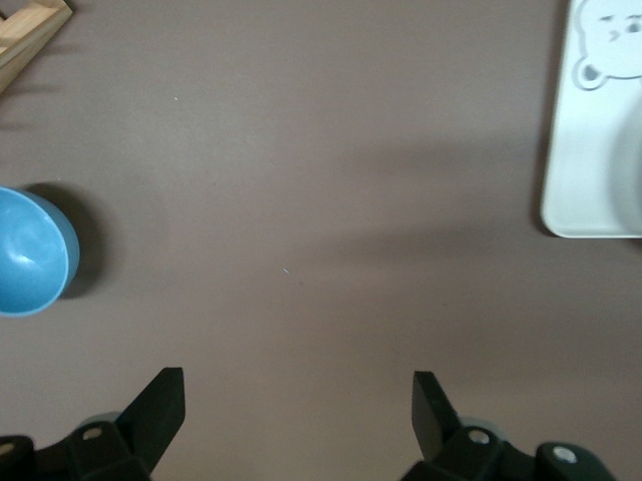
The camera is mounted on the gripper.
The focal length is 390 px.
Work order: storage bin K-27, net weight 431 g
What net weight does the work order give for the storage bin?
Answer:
431 g
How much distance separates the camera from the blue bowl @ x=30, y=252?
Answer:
About 42.7 centimeters
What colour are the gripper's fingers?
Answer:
Black
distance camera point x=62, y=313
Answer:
About 45.9 centimeters
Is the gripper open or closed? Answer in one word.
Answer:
Open
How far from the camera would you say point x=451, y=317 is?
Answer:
About 46.2 centimeters
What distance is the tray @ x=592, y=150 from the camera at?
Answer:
About 41.4 centimeters
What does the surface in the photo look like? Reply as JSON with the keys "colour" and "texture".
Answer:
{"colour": "greyish brown", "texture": "smooth and plain"}
